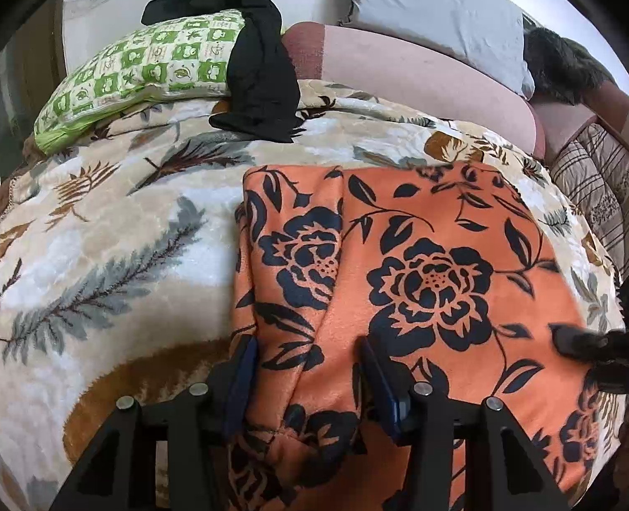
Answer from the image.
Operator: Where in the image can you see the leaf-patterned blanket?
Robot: column 100, row 247
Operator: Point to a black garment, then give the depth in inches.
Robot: column 262, row 77, 12.4 inches
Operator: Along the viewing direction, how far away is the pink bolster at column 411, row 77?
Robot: Approximately 17.0 inches
